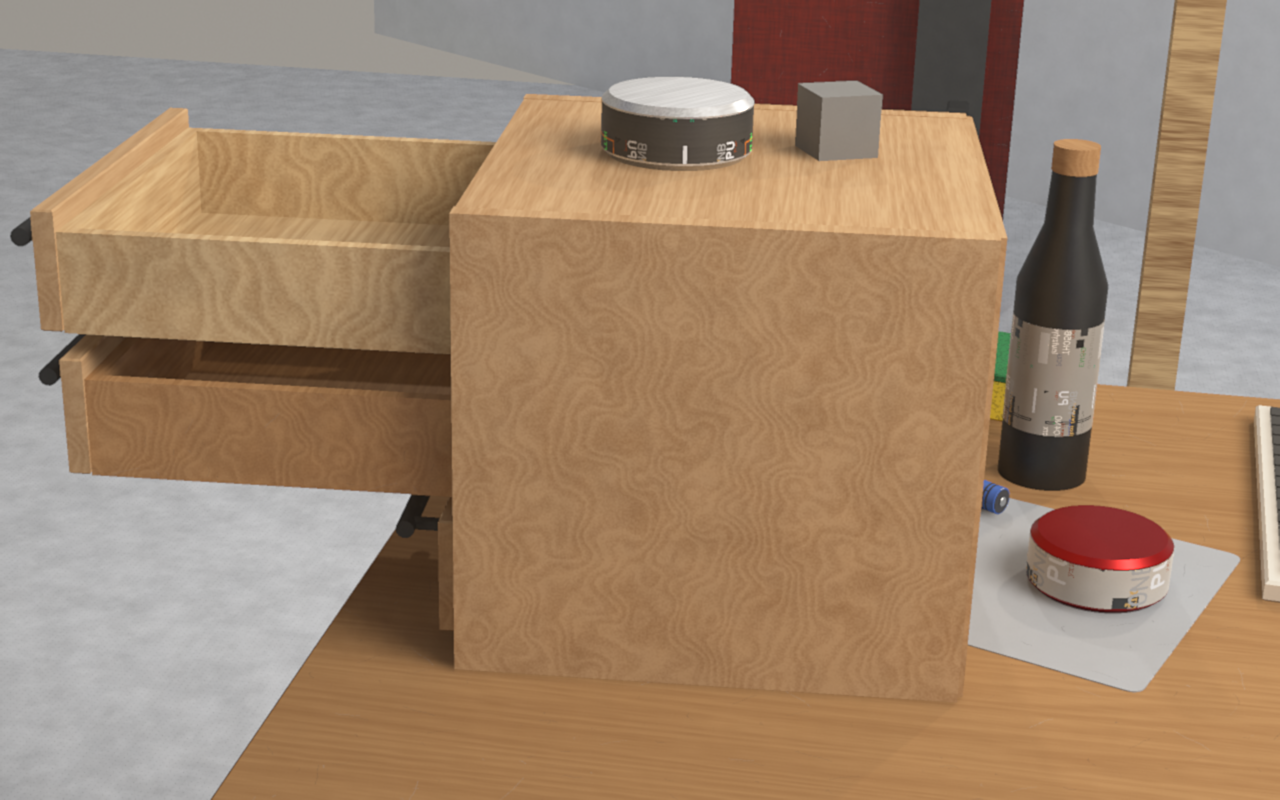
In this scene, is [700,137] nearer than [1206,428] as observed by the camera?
Yes

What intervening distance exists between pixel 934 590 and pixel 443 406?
0.909ft

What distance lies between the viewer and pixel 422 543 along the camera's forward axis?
122.9 cm

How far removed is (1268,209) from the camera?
4375 mm

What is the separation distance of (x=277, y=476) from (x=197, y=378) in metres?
0.169

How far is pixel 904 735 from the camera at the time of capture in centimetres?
103.1

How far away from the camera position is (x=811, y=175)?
3.522 feet

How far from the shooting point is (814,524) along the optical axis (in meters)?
1.031

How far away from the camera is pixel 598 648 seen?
1.070 m

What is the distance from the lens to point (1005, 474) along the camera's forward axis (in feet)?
4.406

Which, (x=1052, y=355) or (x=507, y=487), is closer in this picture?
(x=507, y=487)

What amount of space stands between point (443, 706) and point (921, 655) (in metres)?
0.256

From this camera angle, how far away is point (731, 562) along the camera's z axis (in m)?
1.044

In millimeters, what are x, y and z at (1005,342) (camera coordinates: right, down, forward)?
(277, -44, 1494)

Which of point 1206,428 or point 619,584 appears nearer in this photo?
point 619,584

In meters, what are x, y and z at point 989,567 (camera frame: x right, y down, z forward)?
(0.215, 0.103, 1.216)

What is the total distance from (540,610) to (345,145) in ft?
1.131

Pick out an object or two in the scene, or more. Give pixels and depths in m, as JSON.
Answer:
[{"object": "bottle", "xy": [1056, 334], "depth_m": 1.288}]
